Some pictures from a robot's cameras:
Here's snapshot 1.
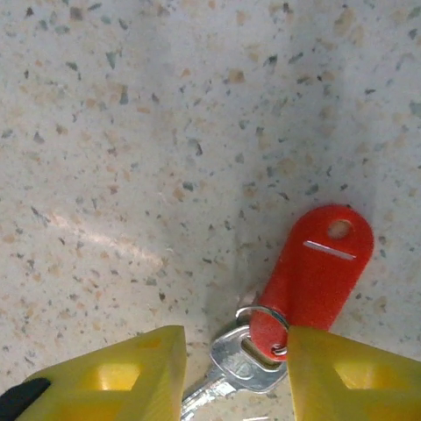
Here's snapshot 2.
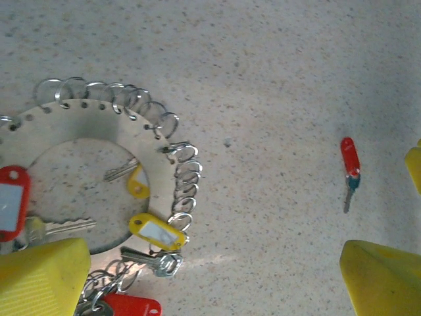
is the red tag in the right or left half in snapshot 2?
Left

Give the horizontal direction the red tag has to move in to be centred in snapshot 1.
Left

